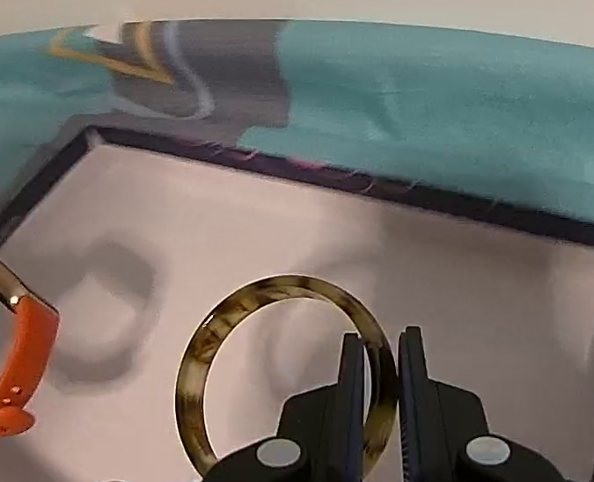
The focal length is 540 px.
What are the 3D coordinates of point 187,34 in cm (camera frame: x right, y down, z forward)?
(-7.5, -13.3, 33.2)

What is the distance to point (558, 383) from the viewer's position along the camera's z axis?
16.6 centimetres

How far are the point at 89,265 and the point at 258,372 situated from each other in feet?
0.39

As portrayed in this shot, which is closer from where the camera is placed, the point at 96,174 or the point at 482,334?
the point at 482,334

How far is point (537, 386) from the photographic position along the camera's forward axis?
0.17 m

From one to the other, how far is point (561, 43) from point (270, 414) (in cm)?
21.3

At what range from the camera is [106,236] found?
0.28 metres

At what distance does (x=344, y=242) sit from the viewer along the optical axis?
0.757 feet

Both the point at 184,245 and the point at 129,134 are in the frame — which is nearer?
the point at 184,245

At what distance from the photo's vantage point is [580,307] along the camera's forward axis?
18.1cm

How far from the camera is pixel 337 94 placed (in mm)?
298

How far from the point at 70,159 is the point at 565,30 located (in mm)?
280

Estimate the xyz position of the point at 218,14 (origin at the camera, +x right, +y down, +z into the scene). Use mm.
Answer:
(-54, -145, 326)

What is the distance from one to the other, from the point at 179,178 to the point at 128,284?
6.5 cm

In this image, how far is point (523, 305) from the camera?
7.44 inches

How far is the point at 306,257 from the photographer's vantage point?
0.758 feet

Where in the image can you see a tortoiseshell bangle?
[286,374]

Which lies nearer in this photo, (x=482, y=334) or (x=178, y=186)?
(x=482, y=334)
